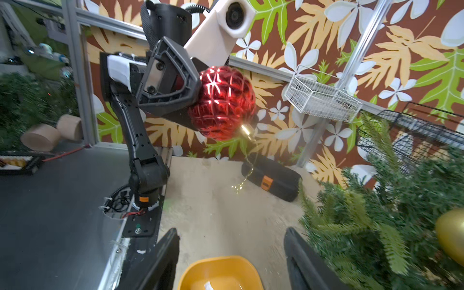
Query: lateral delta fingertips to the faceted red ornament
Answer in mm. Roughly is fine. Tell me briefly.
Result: For the faceted red ornament: 6mm to the left.
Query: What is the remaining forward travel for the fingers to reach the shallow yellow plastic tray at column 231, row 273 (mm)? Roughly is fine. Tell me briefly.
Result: Roughly 150mm.
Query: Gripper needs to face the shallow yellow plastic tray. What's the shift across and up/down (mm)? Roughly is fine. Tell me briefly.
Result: Roughly 2mm to the left and 329mm down.
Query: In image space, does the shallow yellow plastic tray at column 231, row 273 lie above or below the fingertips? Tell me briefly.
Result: In the image, the shallow yellow plastic tray at column 231, row 273 is below the fingertips.
